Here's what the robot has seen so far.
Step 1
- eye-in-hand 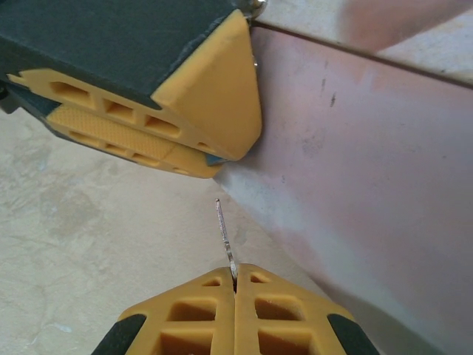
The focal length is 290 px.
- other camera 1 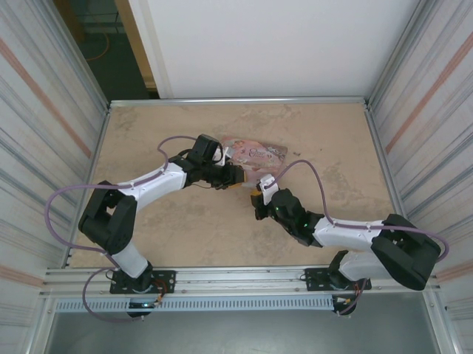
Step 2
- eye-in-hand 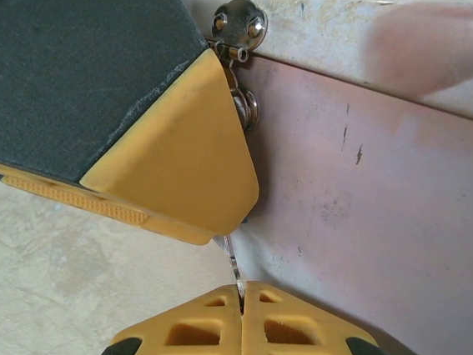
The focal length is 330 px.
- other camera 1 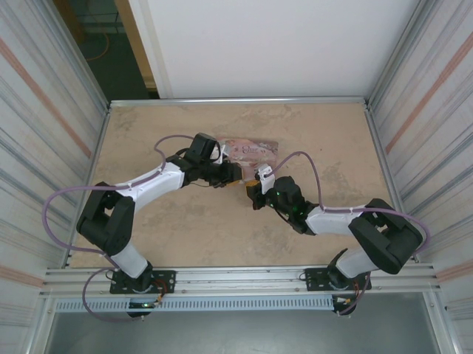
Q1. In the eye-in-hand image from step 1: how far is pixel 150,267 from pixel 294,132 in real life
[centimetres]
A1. 16.4

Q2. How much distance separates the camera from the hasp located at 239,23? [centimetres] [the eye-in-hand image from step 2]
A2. 8.4

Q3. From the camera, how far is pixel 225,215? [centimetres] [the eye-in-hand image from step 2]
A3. 8.1

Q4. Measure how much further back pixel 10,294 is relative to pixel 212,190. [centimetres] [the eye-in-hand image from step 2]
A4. 17.2

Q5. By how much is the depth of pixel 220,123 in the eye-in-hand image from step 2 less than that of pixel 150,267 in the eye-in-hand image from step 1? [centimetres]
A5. 14.0

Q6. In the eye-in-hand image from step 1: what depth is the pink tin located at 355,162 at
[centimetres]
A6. 7.6

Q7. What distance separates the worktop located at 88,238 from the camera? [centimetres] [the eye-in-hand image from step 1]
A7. 23.3

